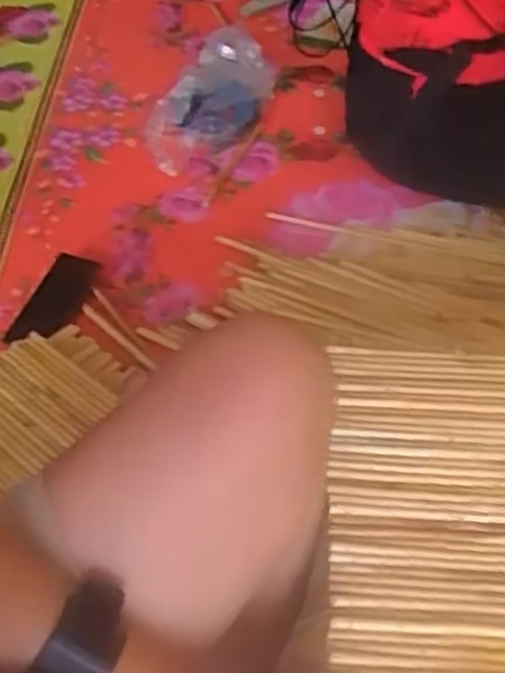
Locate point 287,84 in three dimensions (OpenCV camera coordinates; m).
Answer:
(0.066, -0.464, 1.490)

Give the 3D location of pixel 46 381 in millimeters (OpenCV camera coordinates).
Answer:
(-255, 55, 1049)

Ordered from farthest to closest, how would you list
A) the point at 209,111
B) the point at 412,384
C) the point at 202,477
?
1. the point at 209,111
2. the point at 412,384
3. the point at 202,477

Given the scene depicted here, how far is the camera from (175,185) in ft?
4.30

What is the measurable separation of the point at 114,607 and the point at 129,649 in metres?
0.02

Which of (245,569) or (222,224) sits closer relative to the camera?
(245,569)

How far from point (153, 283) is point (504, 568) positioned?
74.9cm

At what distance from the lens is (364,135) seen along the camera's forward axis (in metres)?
1.29

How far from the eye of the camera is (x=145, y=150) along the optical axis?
1.35m

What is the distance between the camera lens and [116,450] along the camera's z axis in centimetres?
47.4

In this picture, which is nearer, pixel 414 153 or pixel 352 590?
pixel 352 590

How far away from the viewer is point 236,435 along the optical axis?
18.80 inches

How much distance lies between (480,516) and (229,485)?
0.20 m

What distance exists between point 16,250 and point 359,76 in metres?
0.59

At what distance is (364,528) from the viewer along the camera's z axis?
0.55 m

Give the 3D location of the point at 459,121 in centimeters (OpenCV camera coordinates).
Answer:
(30.3, -31.5, 116.6)

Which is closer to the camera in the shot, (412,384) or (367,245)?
(412,384)

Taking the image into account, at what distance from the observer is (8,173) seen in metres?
1.36

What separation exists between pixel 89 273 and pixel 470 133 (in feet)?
1.93

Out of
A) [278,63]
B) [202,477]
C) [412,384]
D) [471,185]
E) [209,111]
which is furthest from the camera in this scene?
[278,63]

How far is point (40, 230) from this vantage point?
128.8 cm

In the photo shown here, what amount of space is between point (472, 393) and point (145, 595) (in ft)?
0.99

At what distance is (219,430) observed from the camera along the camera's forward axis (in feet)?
1.56
